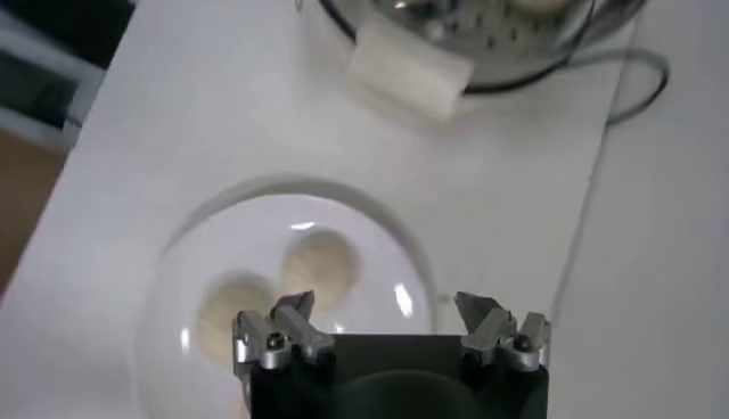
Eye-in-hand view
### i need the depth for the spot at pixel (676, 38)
504 mm.

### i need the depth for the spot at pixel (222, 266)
388 mm.

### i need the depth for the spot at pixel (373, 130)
431 mm.

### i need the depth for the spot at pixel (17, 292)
363 mm.

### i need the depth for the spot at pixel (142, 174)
387 mm.

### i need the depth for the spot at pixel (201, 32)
404 mm.

